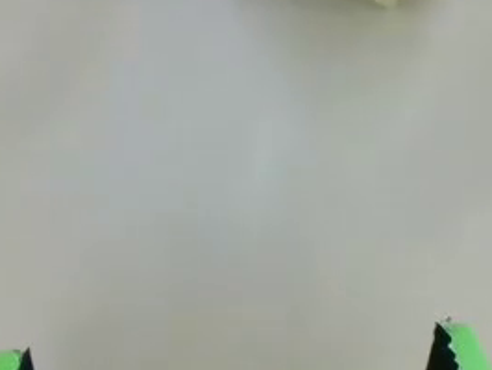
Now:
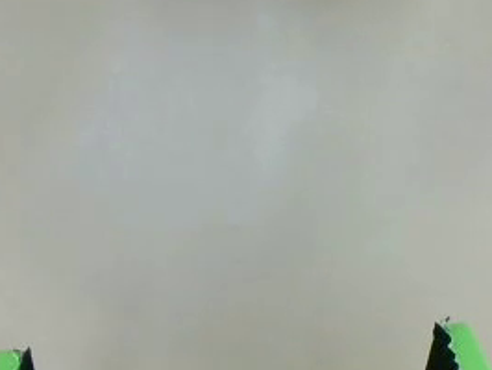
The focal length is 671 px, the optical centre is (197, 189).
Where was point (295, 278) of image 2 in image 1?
[273, 299]
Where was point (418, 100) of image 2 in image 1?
[413, 144]
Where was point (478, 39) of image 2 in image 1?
[476, 93]
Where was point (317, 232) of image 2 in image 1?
[300, 258]
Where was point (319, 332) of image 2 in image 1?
[289, 353]
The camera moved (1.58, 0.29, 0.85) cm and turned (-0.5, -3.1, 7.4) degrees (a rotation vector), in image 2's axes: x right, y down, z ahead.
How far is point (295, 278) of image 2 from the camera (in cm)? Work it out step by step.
Match in image 1: (273, 299)
Lens distortion: small
Without the rotation = (273, 299) rotated by (0.5, 3.1, -7.4) degrees = (323, 281)
Shift in x = 323 − 295 = 28 px
Pixels from centre = 323 − 197 = 126 px
Depth = (focal length × move right − pixels from centre × move ahead) ÷ shift = (671 × 1.58 − 126 × 0.85) ÷ 28 = (1060.18 − 107.1) ÷ 28 = 953.08 ÷ 28 = 34.0 cm
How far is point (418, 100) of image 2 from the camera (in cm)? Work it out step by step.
Match in image 1: (413, 144)
Lens distortion: too large to triangulate
Estimated depth ≈ 33.2 cm
